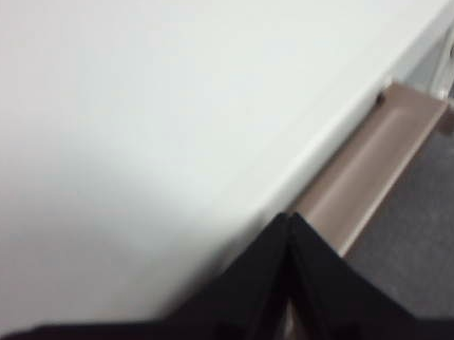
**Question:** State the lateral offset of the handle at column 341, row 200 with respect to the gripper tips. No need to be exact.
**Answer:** Best guess: 2cm to the right.

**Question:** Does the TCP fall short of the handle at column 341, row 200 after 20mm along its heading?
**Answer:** Yes.

